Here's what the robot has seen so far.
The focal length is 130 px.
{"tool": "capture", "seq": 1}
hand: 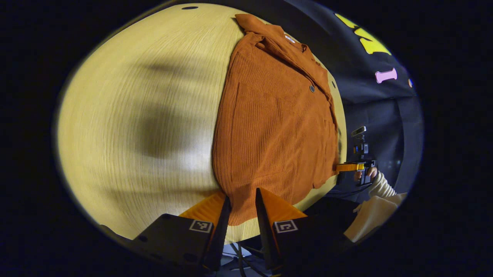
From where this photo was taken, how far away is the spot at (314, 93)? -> 26.1 cm.
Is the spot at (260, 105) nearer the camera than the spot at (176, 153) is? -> Nope.
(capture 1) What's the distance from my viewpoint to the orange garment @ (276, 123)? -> 16.3 cm.
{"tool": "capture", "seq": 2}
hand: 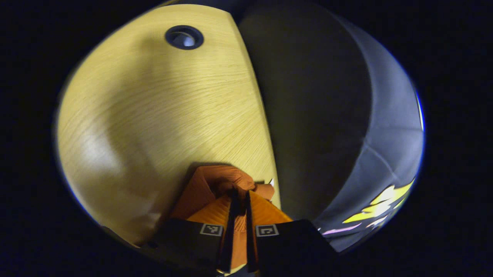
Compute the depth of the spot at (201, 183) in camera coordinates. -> 8.7 cm.
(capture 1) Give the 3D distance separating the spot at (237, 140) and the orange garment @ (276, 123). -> 6.4 cm.
